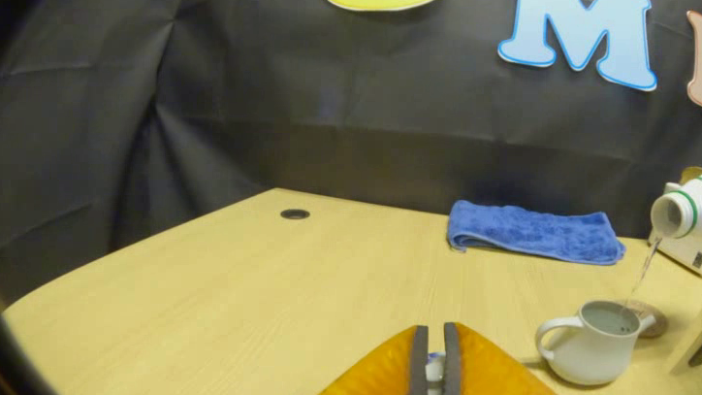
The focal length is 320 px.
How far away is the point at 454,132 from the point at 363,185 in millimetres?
237

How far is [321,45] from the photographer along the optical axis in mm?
606

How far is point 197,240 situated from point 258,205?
0.709ft

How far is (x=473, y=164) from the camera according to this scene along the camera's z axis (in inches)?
23.11

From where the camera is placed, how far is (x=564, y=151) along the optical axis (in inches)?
20.24

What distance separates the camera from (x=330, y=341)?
258 mm

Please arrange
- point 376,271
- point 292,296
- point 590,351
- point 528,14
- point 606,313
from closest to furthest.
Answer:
point 590,351
point 606,313
point 292,296
point 376,271
point 528,14

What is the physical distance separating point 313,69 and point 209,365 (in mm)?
628

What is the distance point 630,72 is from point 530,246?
0.50 meters

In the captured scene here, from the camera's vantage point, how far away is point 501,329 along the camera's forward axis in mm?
265

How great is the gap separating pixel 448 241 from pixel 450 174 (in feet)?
0.58

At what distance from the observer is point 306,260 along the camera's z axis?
1.385 feet

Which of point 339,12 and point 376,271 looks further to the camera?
point 339,12

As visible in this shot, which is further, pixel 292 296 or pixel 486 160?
pixel 486 160

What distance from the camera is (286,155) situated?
28.28 inches

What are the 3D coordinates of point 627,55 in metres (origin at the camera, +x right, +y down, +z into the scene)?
(0.567, -0.364, 0.400)

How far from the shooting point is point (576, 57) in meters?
0.45

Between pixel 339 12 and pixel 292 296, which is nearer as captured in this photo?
pixel 292 296

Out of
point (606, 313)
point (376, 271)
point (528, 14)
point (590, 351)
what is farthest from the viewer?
point (528, 14)

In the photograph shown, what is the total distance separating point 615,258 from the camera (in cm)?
38.6

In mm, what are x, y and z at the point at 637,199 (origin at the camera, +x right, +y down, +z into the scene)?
(623, 5, 469)

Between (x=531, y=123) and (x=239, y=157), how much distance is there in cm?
68.1

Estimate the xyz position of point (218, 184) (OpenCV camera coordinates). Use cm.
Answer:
(-35.4, -3.6, 77.0)
